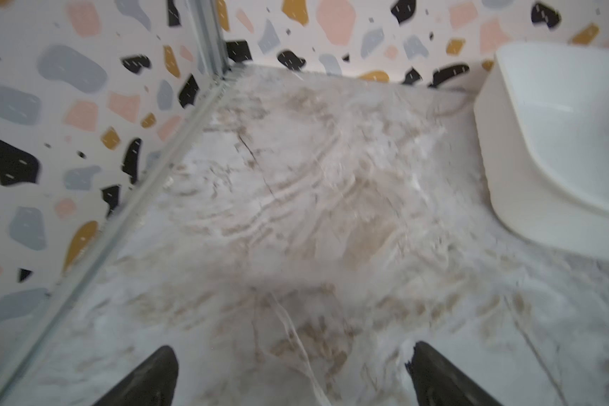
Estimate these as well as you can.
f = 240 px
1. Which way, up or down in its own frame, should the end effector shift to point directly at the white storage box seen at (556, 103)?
up
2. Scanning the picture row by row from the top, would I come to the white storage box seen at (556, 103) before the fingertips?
yes
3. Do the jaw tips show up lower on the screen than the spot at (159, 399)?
no
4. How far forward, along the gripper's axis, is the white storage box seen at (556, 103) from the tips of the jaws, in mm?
about 258mm
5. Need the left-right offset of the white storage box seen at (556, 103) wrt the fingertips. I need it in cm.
32.1cm right
